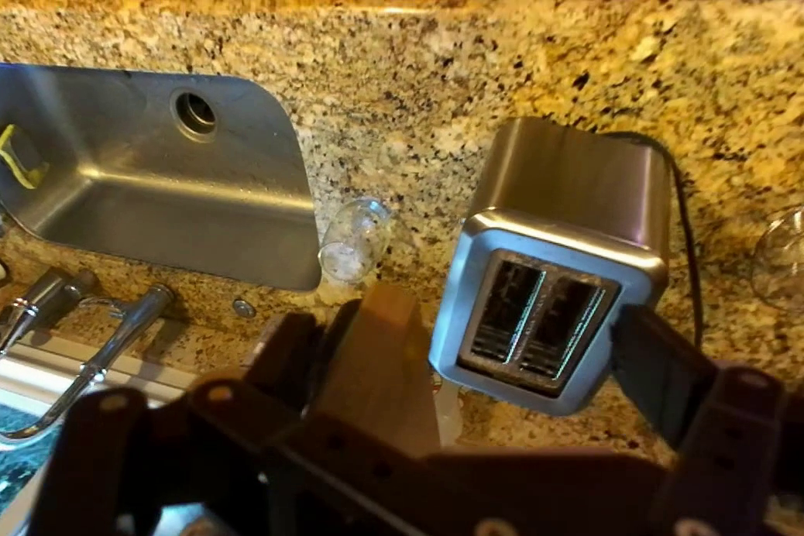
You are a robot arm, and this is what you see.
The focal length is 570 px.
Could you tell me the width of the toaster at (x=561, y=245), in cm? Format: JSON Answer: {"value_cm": 18.4}
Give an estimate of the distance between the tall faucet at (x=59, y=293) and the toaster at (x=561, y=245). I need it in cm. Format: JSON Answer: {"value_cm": 107.9}
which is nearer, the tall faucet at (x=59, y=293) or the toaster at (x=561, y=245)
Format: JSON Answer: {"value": "toaster"}
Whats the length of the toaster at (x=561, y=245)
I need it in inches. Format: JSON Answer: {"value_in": 12.3}
